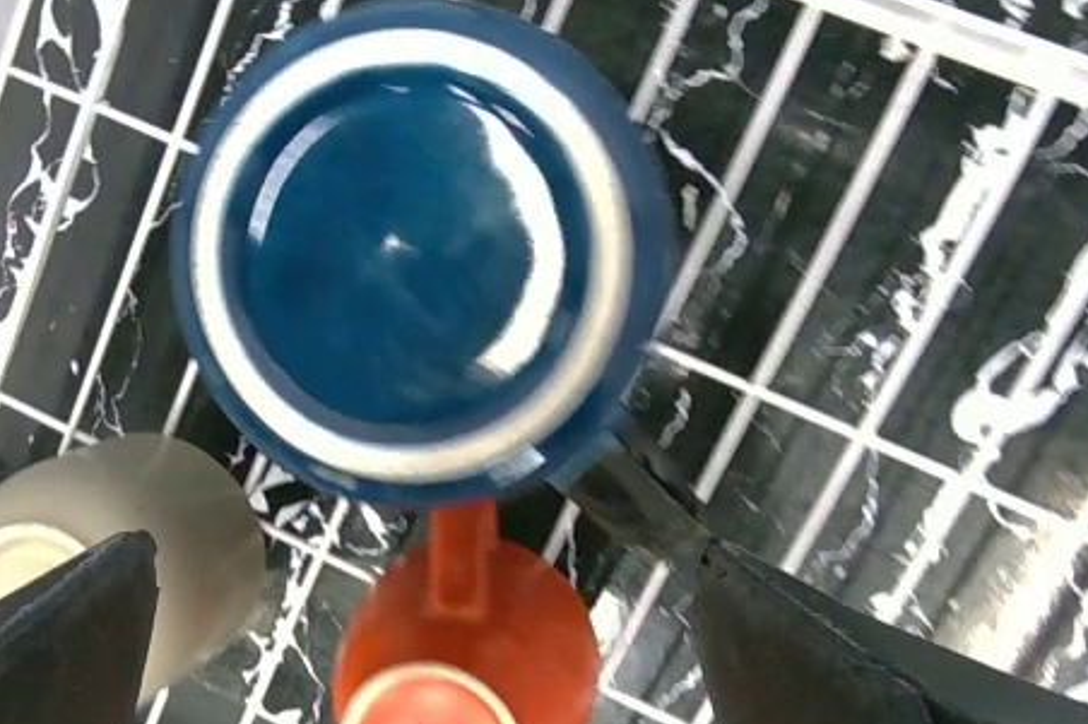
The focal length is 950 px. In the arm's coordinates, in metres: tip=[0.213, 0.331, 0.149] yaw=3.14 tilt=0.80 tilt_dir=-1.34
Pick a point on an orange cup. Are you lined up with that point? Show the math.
Orange cup: pixel (470, 662)
Spot straight below the gripper: (485, 504)
Offset right in the picture ≈ 0.001 m
Offset up in the picture ≈ -0.029 m
Picture right, in the arm's axes = (cos(yaw), sin(yaw)) = (cos(3.14), sin(3.14)) = (-1.000, 0.002)
Picture up, in the arm's axes = (-sin(yaw), cos(yaw)) = (-0.002, -1.000)
Move = offset right × picture right + offset up × picture up = 0.001 × (-1.000, 0.002) + (-0.029) × (-0.002, -1.000) = (-0.001, 0.029) m
New position = tip + move = (0.213, 0.331) + (-0.001, 0.029) = (0.212, 0.360) m
Distance to move = √((-0.001)² + 0.029²) = 0.029 m
Lined up (within 0.02 m)? 0.029 ≥ 0.02, so no
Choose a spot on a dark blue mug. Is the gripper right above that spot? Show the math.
Dark blue mug: pixel (427, 227)
Spot straight below the gripper: (485, 504)
Offset right in the picture ≈ 0.001 m
Offset up in the picture ≈ 0.053 m
Picture right, in the arm's axes = (cos(yaw), sin(yaw)) = (cos(3.14), sin(3.14)) = (-1.000, 0.002)
Picture up, in the arm's axes = (-sin(yaw), cos(yaw)) = (-0.002, -1.000)
Move = offset right × picture right + offset up × picture up = 0.001 × (-1.000, 0.002) + 0.053 × (-0.002, -1.000) = (-0.001, -0.053) m
New position = tip + move = (0.213, 0.331) + (-0.001, -0.053) = (0.212, 0.278) m
Distance to move = √((-0.001)² + (-0.053)²) = 0.053 m
Lined up (within 0.02 m)? 0.053 ≥ 0.02, so no
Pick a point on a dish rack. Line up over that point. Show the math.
Dish rack: pixel (925, 34)
Spot straight below the gripper: (485, 504)
Offset right in the picture ≈ 0.093 m
Offset up in the picture ≈ 0.101 m
Picture right, in the arm's axes = (cos(yaw), sin(yaw)) = (cos(3.14), sin(3.14)) = (-1.000, 0.002)
Picture up, in the arm's axes = (-sin(yaw), cos(yaw)) = (-0.002, -1.000)
Move = offset right × picture right + offset up × picture up = 0.093 × (-1.000, 0.002) + 0.101 × (-0.002, -1.000) = (-0.093, -0.101) m
New position = tip + move = (0.213, 0.331) + (-0.093, -0.101) = (0.120, 0.230) m
Distance to move = √((-0.093)² + (-0.101)²) = 0.137 m
Lined up before moving (within 0.02 m)? 0.137 ≥ 0.02, so no
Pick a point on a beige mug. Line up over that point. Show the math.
Beige mug: pixel (155, 482)
Spot straight below the gripper: (485, 504)
Offset right in the picture ≈ -0.078 m
Offset up in the picture ≈ 0.004 m
Picture right, in the arm's axes = (cos(yaw), sin(yaw)) = (cos(3.14), sin(3.14)) = (-1.000, 0.002)
Picture up, in the arm's axes = (-sin(yaw), cos(yaw)) = (-0.002, -1.000)
Move = offset right × picture right + offset up × picture up = -0.078 × (-1.000, 0.002) + 0.004 × (-0.002, -1.000) = (0.078, -0.004) m
New position = tip + move = (0.213, 0.331) + (0.078, -0.004) = (0.291, 0.327) m
Distance to move = √(0.078² + (-0.004)²) = 0.078 m
Lined up before moving (within 0.02 m)? 0.078 ≥ 0.02, so no
